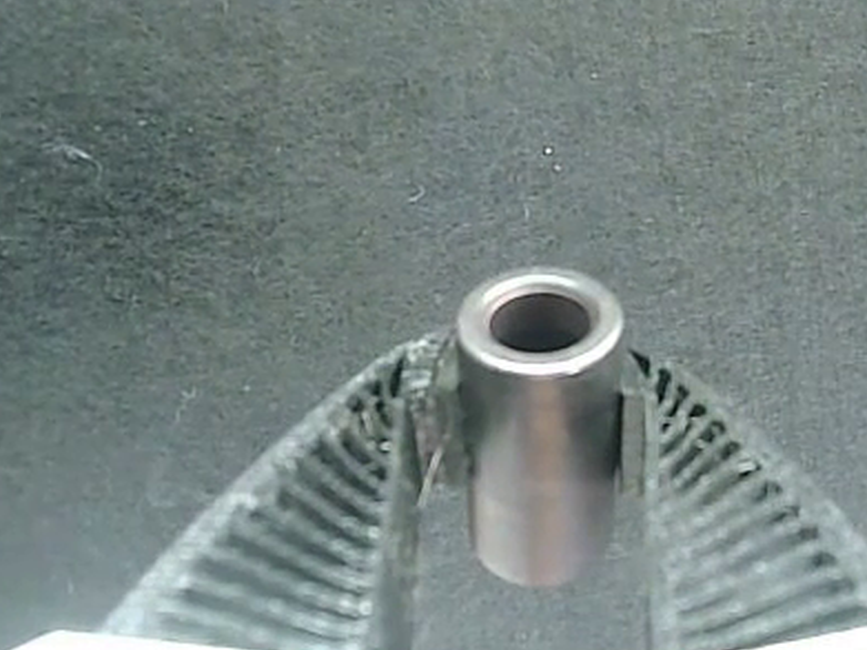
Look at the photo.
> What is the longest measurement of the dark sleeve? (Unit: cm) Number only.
4.2
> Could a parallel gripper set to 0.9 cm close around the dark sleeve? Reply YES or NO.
NO
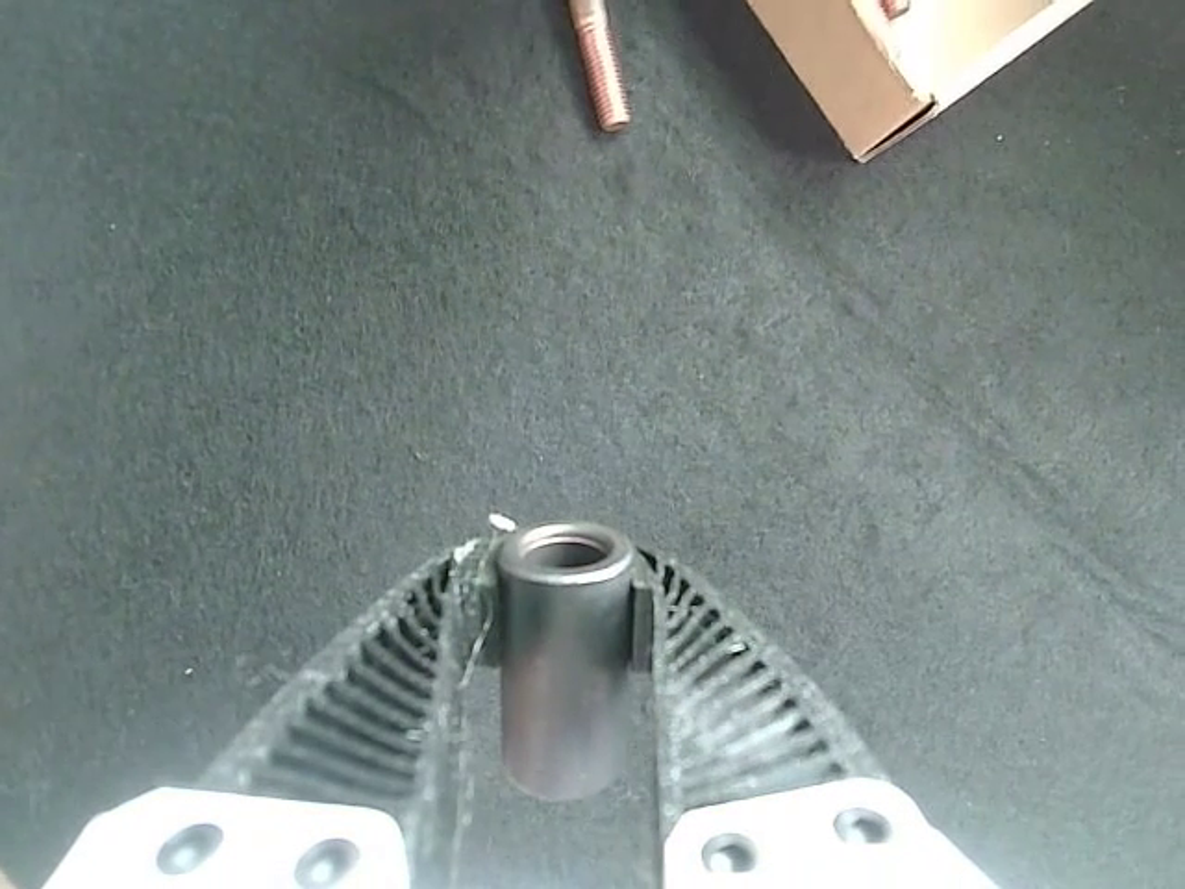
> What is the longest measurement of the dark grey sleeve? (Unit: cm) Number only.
4.2
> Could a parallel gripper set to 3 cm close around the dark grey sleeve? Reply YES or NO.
YES
